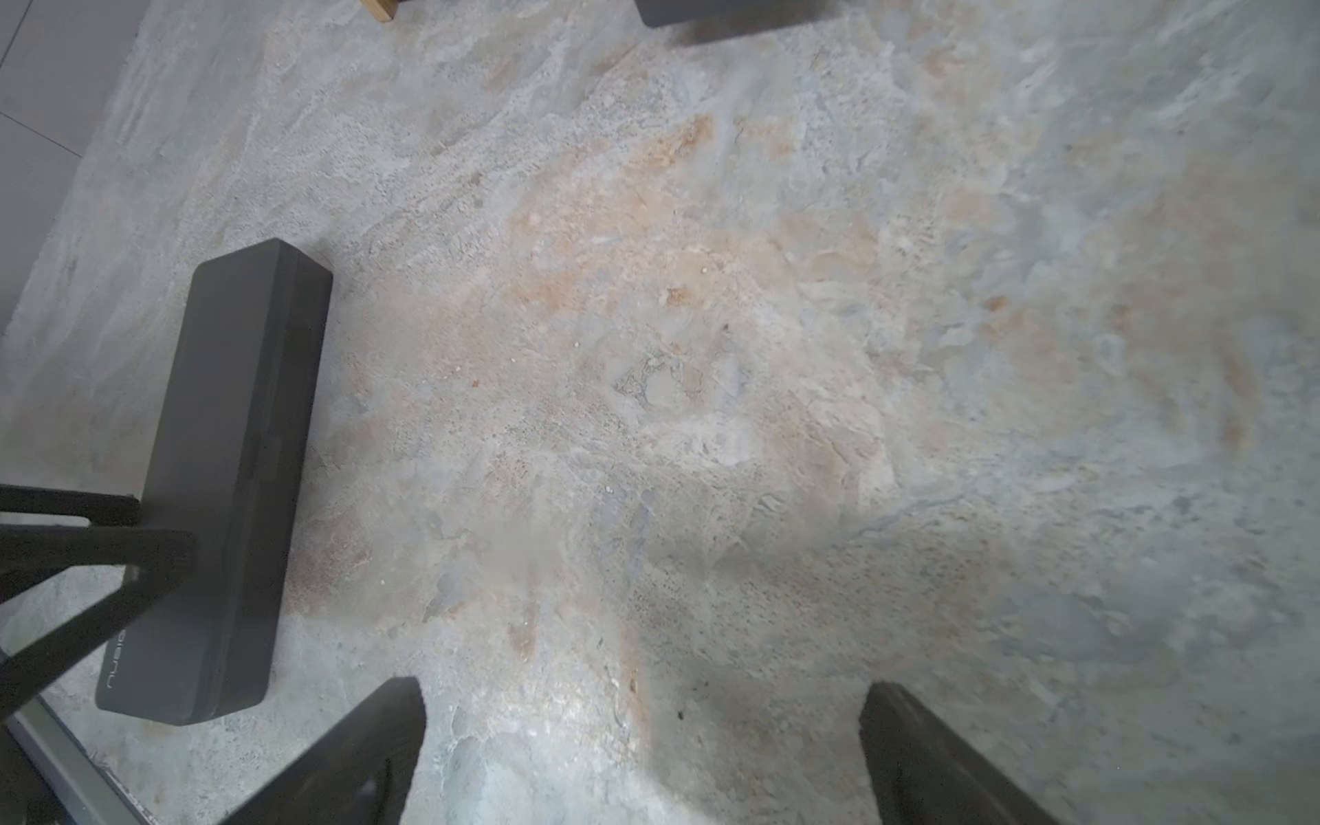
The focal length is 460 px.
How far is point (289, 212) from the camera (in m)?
0.274
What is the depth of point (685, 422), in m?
0.157
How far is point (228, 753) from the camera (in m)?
0.200
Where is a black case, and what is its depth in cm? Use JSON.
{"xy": [185, 668], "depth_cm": 18.3}
